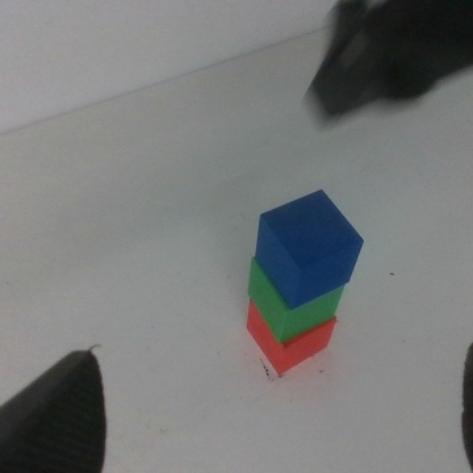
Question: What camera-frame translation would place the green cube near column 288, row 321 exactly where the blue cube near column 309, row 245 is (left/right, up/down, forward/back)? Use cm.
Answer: Right 1.2 cm; up 5.4 cm; back 4.0 cm

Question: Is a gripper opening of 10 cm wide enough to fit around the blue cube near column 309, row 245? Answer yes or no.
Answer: Yes

